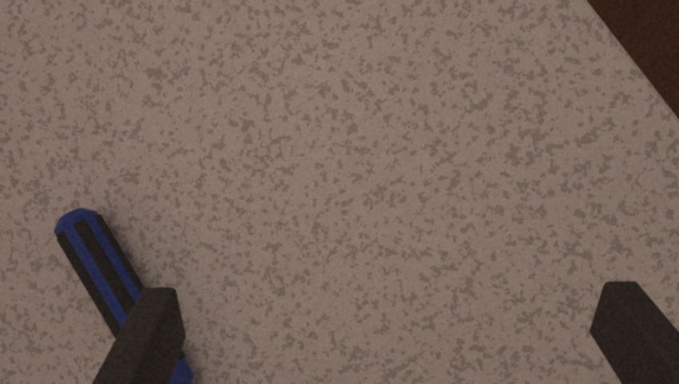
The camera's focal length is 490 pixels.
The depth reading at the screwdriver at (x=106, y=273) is 16 centimeters.
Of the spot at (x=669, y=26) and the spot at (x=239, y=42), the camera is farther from the spot at (x=669, y=26).
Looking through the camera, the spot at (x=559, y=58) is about 16 centimeters away.
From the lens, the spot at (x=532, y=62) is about 16 centimeters away.
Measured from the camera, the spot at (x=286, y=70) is 17 centimeters away.
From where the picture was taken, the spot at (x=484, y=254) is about 16 centimeters away.
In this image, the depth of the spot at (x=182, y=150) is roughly 17 centimeters.
